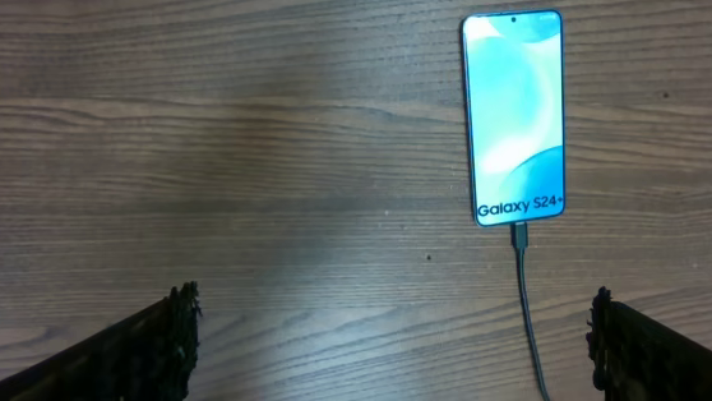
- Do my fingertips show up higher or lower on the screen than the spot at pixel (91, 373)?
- higher
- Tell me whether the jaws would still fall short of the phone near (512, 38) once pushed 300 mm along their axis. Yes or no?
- no
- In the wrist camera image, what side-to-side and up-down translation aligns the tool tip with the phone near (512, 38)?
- right by 83 mm, up by 27 mm
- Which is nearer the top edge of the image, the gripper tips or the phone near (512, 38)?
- the phone near (512, 38)
